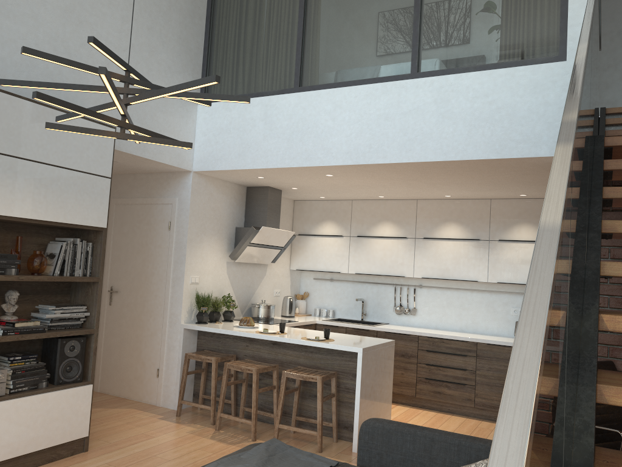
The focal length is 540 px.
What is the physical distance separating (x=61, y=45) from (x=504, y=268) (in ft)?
15.8

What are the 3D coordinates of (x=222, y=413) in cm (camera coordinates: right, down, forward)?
(-79, 159, 478)

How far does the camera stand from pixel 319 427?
4.39 m

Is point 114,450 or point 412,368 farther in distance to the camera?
point 412,368

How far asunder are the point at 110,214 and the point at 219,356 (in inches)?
84.3

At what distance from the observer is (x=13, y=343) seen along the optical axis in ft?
12.7

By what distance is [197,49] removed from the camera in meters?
5.55

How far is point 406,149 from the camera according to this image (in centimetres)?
445

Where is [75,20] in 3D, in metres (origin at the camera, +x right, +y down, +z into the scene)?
(-1.87, -1.69, 4.27)

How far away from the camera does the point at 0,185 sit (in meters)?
3.42

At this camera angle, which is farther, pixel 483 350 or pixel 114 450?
pixel 483 350

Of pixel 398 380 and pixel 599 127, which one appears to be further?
pixel 398 380

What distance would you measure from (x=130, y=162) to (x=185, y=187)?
0.60 metres

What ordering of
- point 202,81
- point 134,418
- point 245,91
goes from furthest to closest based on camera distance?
point 245,91 > point 134,418 > point 202,81

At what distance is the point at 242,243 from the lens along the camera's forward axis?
595cm

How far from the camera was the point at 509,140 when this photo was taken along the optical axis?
160 inches

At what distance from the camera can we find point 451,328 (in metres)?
6.51

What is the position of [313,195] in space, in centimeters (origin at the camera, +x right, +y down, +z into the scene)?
(3, -48, 676)

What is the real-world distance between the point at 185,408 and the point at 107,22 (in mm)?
3673

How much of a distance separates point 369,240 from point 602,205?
14.5 feet

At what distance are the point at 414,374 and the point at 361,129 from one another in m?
2.97

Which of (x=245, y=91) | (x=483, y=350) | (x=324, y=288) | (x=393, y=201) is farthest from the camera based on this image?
(x=324, y=288)

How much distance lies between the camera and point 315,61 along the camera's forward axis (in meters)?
4.99
